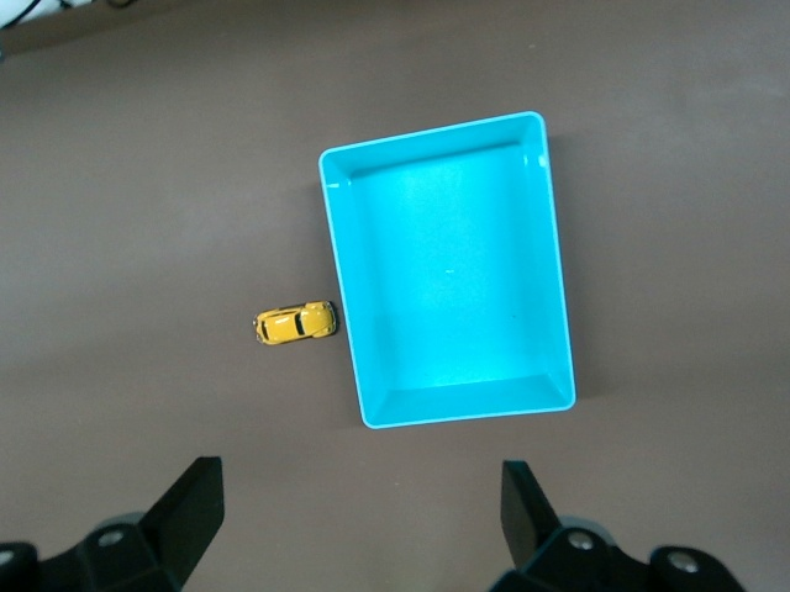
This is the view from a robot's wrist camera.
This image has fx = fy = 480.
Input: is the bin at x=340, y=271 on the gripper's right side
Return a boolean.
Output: False
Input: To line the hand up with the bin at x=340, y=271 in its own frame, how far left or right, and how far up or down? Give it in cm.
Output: 5.0 cm left and 4.5 cm up.
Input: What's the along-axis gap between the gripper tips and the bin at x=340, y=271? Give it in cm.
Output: Roughly 37.9 cm.
